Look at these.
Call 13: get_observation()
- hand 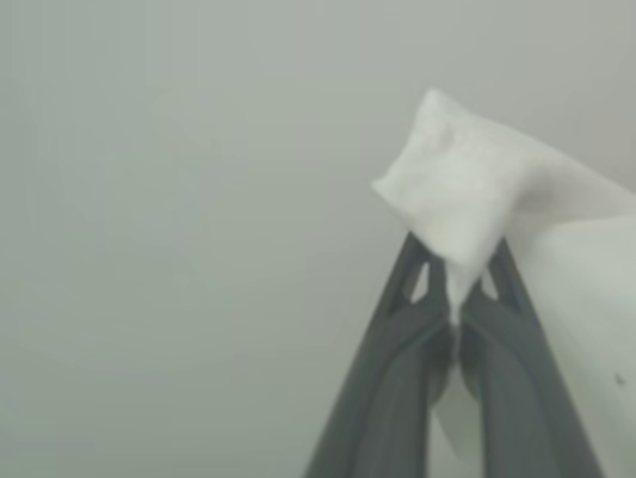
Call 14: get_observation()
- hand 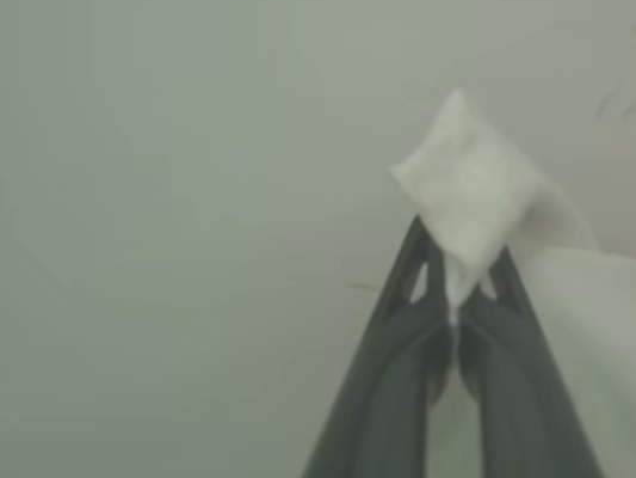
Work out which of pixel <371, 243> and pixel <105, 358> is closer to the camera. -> pixel <371, 243>
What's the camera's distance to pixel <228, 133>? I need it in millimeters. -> 264
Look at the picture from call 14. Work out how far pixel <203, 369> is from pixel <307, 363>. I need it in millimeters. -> 54
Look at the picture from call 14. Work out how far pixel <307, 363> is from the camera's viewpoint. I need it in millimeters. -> 309
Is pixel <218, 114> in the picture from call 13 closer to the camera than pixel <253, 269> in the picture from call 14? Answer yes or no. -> no
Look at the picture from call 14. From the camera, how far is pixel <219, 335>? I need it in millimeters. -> 313
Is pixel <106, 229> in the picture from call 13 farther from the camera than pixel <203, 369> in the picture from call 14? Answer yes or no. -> yes
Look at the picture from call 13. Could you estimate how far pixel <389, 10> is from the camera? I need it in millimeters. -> 318
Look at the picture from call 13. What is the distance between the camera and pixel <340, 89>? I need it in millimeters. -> 343
